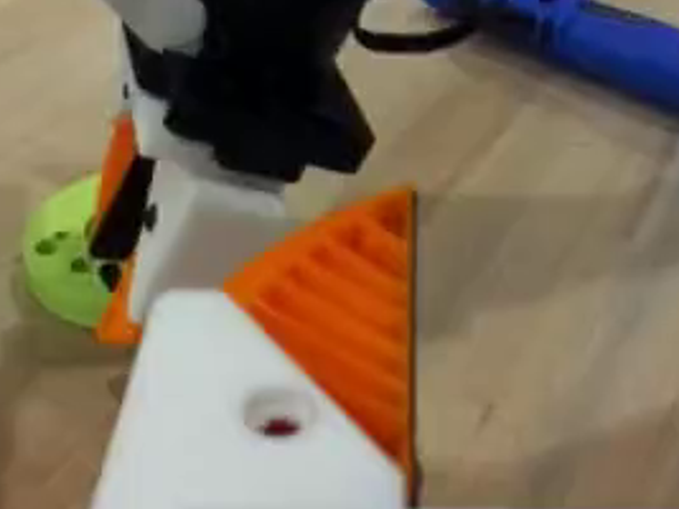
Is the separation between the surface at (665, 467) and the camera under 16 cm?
No.

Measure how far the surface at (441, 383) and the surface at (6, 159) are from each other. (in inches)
9.8 in.

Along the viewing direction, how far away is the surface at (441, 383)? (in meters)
0.375 m.

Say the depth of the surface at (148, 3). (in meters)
0.256 m.

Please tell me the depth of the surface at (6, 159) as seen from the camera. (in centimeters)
47.1 cm.

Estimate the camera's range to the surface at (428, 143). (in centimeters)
49.9 cm.

